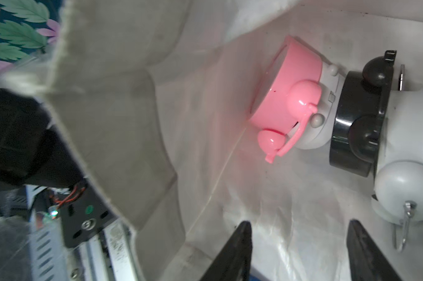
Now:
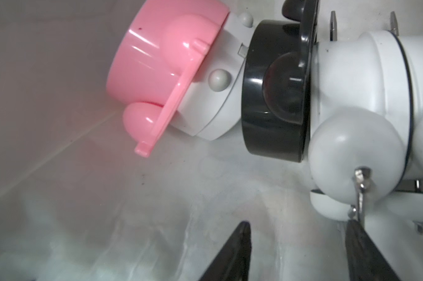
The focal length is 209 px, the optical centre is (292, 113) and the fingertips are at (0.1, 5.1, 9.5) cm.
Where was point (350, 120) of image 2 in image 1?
[406, 170]
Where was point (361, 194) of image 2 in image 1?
[407, 217]
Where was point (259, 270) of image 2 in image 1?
[334, 243]
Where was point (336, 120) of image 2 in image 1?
[396, 168]
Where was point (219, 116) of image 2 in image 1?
[314, 140]
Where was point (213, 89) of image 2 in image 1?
[312, 127]
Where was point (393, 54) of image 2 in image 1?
out of view
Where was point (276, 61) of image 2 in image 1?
[359, 120]
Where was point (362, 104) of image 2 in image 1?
[418, 153]
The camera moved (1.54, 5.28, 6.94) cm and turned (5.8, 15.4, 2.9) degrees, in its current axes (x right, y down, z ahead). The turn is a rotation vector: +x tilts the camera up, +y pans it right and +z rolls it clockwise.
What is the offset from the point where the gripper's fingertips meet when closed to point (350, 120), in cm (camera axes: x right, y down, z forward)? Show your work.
In image 1: (406, 170)
Lens distortion: small
With the camera's turn undone = (406, 170) rotated by (-5.8, -15.4, -2.9) degrees = (346, 182)
Parallax in y = 182 − 120 = 62 px
Pixels from centre = 182 − 113 = 69 px
Depth = (focal length × move down − pixels from centre × move ahead) / parallax = (209 × 5.28 − 69 × 6.94) / 62 = (1103.52 − 478.86) / 62 = 624.66 / 62 = 10.1 cm
Right of the camera = (x − centre x) × depth / focal length = (350 − 292) × 10.1 / 209 = 2.8 cm
Down from the camera = (y − centre y) × depth / focal length = (120 − 113) × 10.1 / 209 = 0.3 cm
From the fingertips = (right, down, depth) − fingertips = (2.8, 0.3, 10.1) − (0.1, 5.1, 9.5) = (2.7, -4.8, 0.6) cm
Between the fingers? no
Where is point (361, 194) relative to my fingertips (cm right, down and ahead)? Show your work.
In image 1: (407, 217)
Lens distortion: small, but non-square pixels can throw off triangulation
Estimated depth ≈ 10.2 cm
Right of the camera ≈ 3.4 cm
Down from the camera ≈ 3.7 cm
From the fingertips = (right, down, depth) − fingertips = (3.4, 3.7, 10.2) − (0.1, 5.1, 9.5) = (3.3, -1.4, 0.7) cm
Between the fingers? maybe
